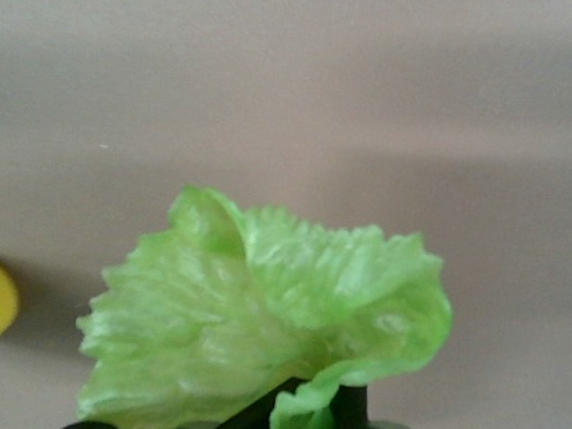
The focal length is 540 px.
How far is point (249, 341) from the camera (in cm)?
14.3
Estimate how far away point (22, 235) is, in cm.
22.2
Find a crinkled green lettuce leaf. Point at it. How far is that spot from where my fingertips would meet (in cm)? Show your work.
Where the fingertips would meet: pixel (324, 400), depth ≈ 16.4 cm
Crinkled green lettuce leaf: pixel (227, 303), depth ≈ 14.6 cm
Ahead = object depth - fingertip depth = 14.6 - 16.4 = -1.8 cm
Right of the fingertips ≈ -2.5 cm
Down from the fingertips ≈ -3.3 cm
Straight-line distance = √(ahead² + right² + down²) = √((-1.8)² + (-2.5)² + (-3.3)²) = 4.5 cm
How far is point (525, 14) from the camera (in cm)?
19.3
